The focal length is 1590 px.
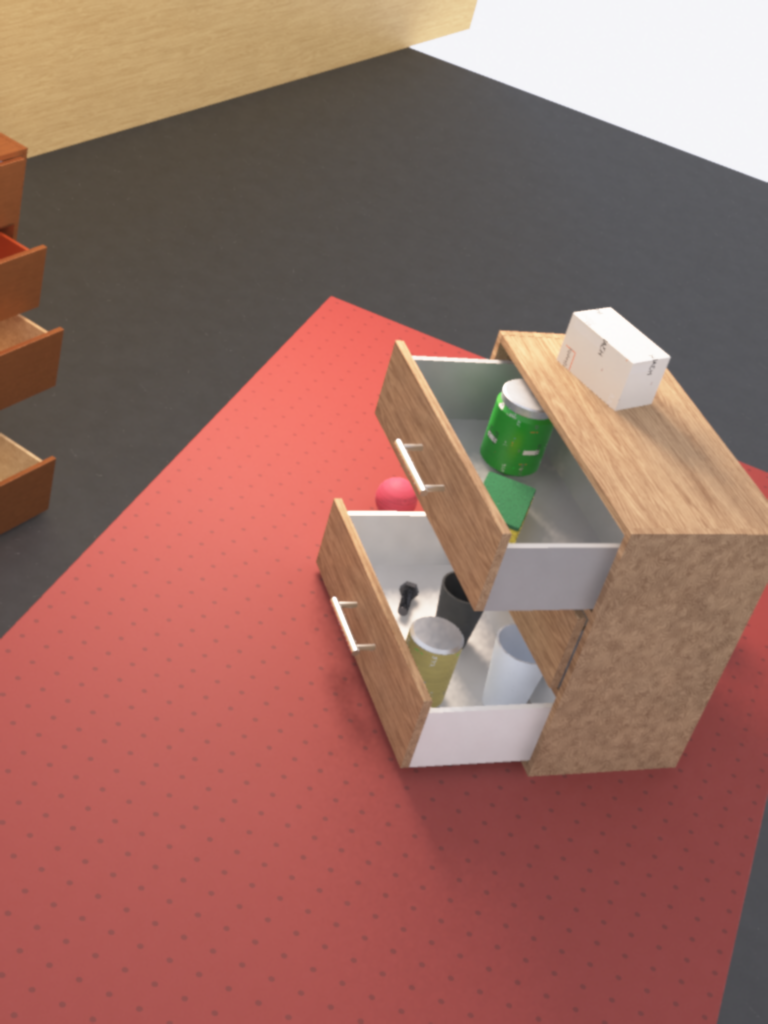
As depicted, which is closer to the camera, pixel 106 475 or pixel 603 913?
pixel 603 913

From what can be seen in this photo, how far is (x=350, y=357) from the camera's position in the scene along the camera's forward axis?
2.854 meters

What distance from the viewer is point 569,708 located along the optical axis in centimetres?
203.6

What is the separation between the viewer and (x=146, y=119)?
217.51 inches

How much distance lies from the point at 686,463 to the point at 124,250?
3073 millimetres

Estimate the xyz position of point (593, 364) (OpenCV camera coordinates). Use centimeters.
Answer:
(27.7, -19.5, 210.4)

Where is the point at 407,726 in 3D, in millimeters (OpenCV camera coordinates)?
(30, 272, 2015)

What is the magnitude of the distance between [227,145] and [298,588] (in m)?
3.568

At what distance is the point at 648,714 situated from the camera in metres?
2.093

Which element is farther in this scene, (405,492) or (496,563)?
(405,492)

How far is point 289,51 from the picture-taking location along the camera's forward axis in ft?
19.862

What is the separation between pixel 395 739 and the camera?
6.729 feet

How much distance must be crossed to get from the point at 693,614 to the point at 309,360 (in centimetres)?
104.8

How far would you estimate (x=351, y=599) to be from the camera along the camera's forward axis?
2.199m

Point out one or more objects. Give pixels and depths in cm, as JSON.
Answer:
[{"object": "bolt", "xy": [407, 597], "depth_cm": 228.5}, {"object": "cup", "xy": [510, 670], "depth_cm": 210.1}]

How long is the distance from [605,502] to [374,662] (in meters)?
0.403

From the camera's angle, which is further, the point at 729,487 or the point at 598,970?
the point at 729,487

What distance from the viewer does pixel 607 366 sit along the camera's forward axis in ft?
6.835
